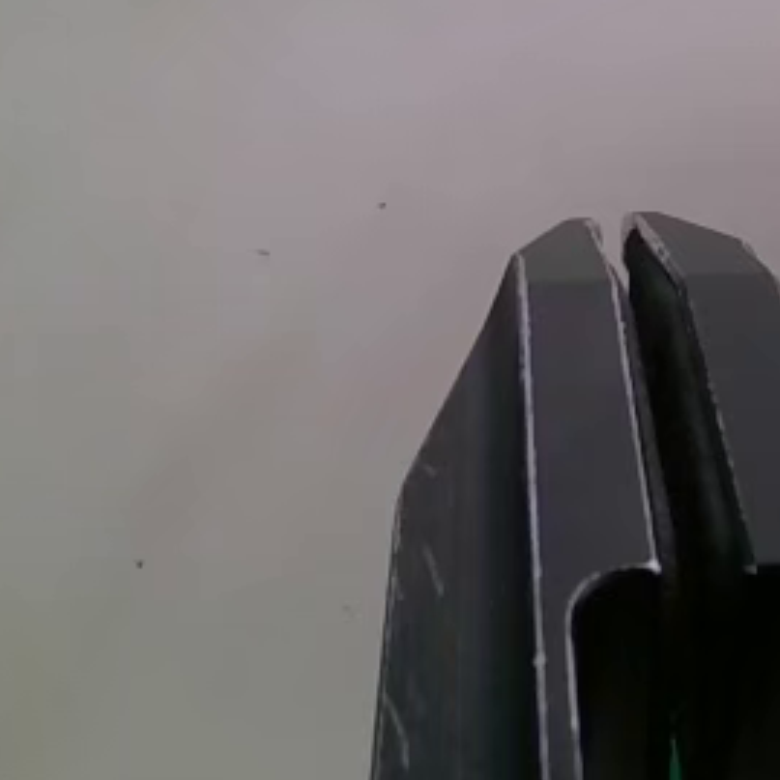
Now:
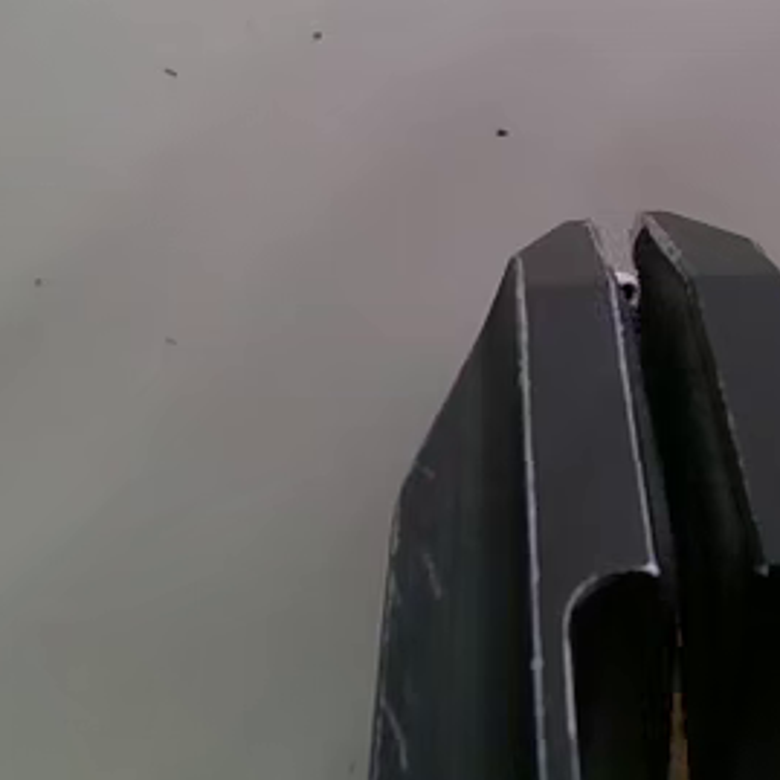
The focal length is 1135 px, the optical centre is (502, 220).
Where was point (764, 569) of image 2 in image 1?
on the gripper
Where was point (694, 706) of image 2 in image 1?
on the gripper
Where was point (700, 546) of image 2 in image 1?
on the gripper
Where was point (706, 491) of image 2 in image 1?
on the gripper
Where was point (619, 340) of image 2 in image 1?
on the gripper
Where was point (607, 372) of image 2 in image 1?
on the gripper
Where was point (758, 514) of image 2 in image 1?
on the gripper
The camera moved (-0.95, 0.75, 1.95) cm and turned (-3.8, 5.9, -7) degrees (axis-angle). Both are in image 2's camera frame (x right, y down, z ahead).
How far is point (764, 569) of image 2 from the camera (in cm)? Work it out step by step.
Match in image 1: it moves with the camera, so can't triangulate
Depth by eye ~ 5.9 cm
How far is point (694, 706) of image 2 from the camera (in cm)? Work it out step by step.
Match in image 1: it moves with the camera, so can't triangulate
Depth by eye ~ 6.6 cm
